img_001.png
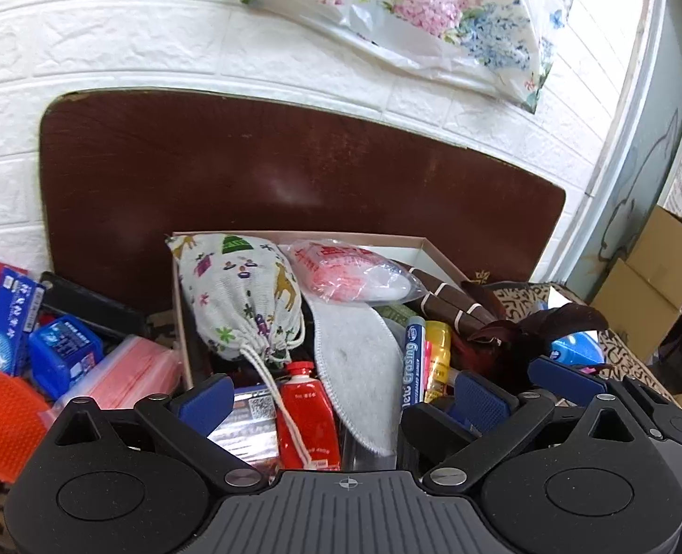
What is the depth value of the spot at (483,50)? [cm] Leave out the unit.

35.5

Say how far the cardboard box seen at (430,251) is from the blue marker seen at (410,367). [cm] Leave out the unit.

21.9

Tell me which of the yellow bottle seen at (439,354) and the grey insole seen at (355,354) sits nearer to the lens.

grey insole

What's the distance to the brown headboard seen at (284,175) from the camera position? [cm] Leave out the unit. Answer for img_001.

36.3

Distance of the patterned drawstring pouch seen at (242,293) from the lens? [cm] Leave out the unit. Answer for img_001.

21.7

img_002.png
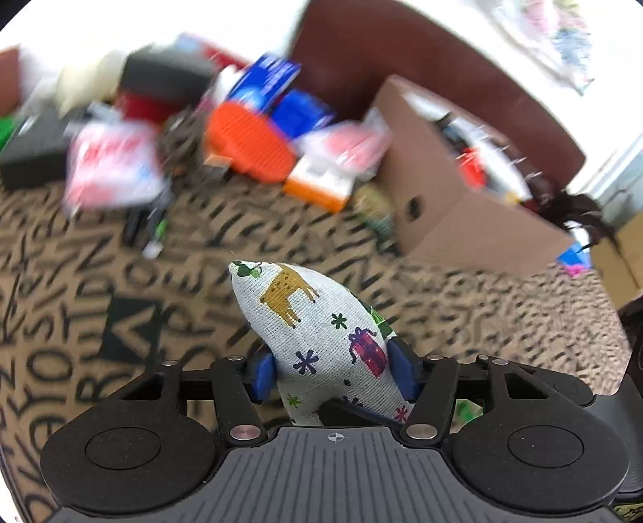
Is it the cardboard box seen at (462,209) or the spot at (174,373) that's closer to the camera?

spot at (174,373)

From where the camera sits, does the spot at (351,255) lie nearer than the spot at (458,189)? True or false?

false

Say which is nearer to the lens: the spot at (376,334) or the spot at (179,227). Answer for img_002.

spot at (376,334)

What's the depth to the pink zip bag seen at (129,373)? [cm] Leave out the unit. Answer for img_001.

23.9

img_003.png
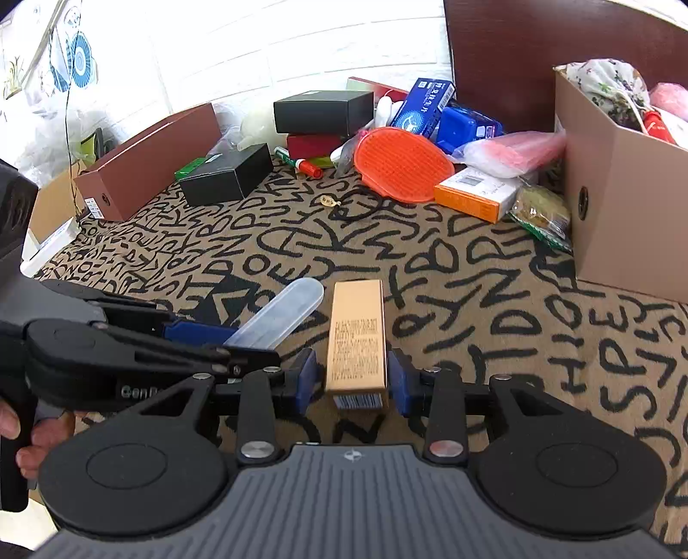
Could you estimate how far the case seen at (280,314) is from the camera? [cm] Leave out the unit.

21.3

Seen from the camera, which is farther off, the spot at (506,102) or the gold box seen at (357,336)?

spot at (506,102)

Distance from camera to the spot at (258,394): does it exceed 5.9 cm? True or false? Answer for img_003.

true

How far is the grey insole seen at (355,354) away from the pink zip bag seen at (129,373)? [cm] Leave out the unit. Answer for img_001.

18.4

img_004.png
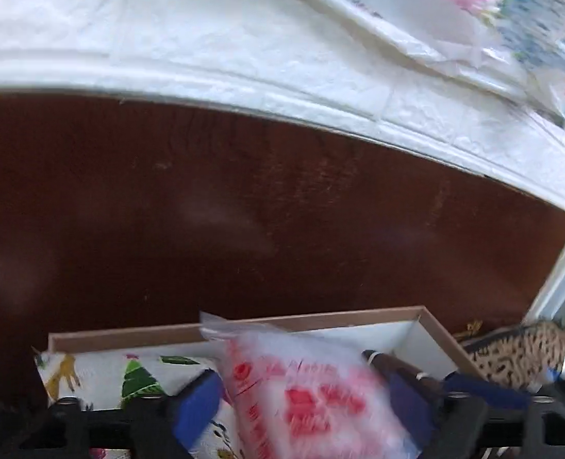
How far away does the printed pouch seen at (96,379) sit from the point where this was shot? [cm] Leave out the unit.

15.2

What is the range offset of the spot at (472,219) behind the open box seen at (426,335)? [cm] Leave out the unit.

5.6

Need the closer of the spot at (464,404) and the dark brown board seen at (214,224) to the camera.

spot at (464,404)

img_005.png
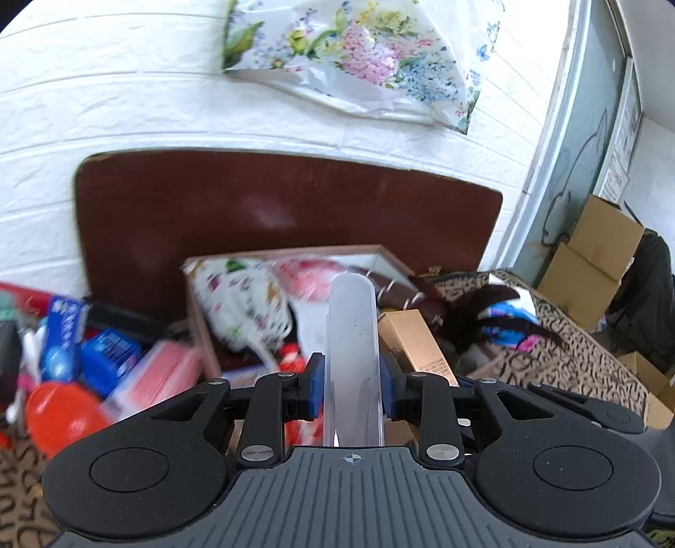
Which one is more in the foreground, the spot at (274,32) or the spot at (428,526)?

spot at (428,526)

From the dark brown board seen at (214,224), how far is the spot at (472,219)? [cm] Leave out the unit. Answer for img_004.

27.6

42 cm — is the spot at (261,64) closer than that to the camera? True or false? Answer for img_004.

true

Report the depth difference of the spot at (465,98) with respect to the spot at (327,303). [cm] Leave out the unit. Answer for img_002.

33.0

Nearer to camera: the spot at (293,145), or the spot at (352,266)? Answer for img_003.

spot at (352,266)

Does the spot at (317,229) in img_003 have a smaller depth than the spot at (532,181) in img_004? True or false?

true

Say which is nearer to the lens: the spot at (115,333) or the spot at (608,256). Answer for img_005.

spot at (115,333)

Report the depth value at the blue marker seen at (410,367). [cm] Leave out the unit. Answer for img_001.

24.9

